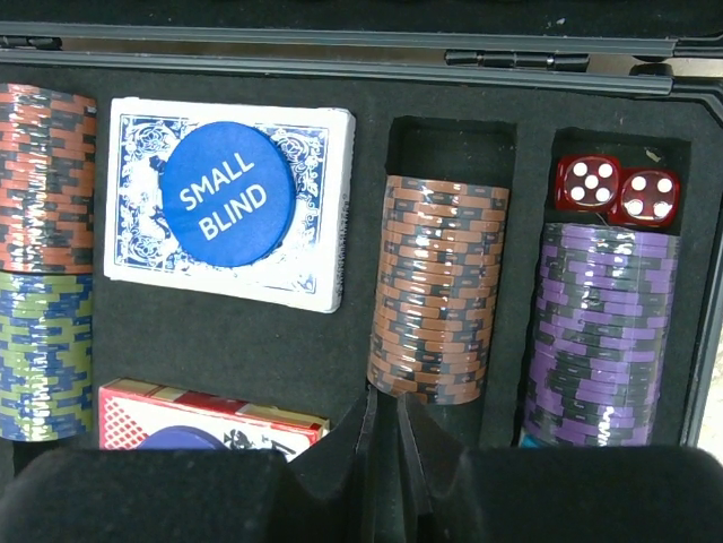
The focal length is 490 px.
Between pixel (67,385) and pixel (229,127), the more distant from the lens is pixel (67,385).
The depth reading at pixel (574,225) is 5.4in.
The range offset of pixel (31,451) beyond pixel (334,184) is 2.6in.
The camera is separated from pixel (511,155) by 6.3in.
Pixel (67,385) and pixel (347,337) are 4.6in apart.
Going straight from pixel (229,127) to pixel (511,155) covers 3.7in.
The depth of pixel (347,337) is 6.7in.
